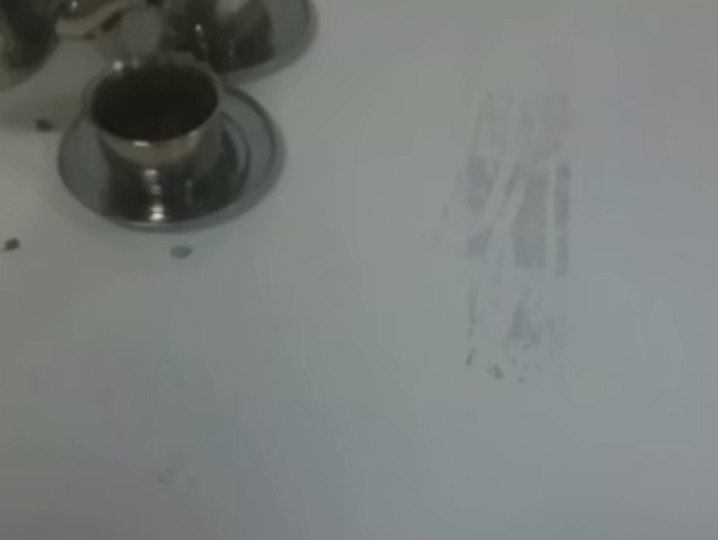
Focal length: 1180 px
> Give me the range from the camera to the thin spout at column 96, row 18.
approx. 56.2 cm
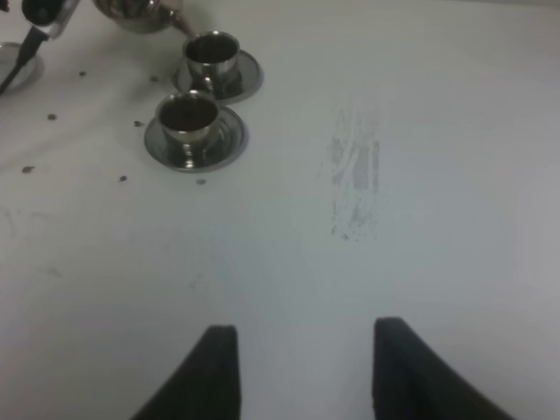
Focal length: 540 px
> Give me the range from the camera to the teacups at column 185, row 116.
approx. 50.4 cm
